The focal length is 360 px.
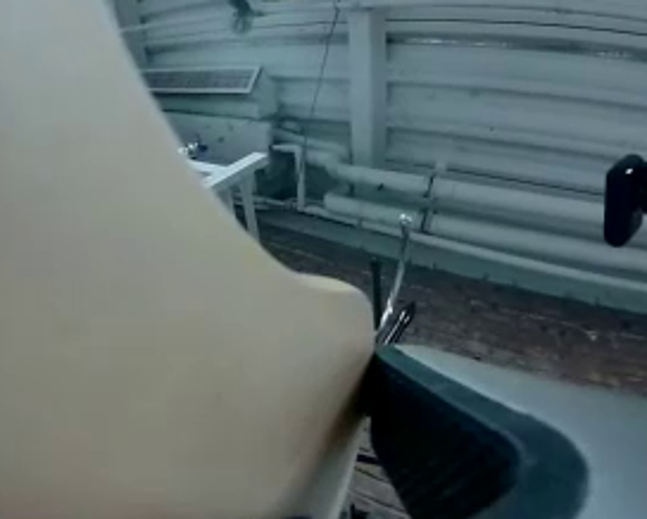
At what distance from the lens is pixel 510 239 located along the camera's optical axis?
133.5 centimetres

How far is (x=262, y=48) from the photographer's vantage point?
1.82 meters

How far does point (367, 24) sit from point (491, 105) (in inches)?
26.59

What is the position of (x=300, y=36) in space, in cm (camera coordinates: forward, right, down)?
(167.1, -12.4, -118.1)

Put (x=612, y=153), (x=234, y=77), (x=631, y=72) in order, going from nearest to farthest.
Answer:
(x=631, y=72) < (x=612, y=153) < (x=234, y=77)

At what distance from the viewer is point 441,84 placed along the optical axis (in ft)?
4.88

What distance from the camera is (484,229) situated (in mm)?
1371

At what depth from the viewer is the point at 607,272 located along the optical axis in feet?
4.04

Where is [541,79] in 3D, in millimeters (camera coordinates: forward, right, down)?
(1259, 944, -723)

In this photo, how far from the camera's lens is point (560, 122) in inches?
52.15

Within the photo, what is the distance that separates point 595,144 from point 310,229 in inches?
57.68

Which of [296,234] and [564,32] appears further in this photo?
[296,234]

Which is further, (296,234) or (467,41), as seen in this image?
(296,234)

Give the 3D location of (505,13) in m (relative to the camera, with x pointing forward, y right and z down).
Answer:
(1.160, 0.775, -0.984)

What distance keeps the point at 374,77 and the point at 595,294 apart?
1.37 metres

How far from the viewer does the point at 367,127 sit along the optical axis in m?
1.59

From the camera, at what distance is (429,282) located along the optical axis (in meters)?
1.58

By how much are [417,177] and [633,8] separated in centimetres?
113.9

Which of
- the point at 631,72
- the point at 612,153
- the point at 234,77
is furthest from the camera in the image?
the point at 234,77

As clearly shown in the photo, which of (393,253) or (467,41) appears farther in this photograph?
(393,253)

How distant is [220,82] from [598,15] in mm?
1840

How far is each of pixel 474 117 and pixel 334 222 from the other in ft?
3.05

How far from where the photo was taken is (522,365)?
47.02 inches
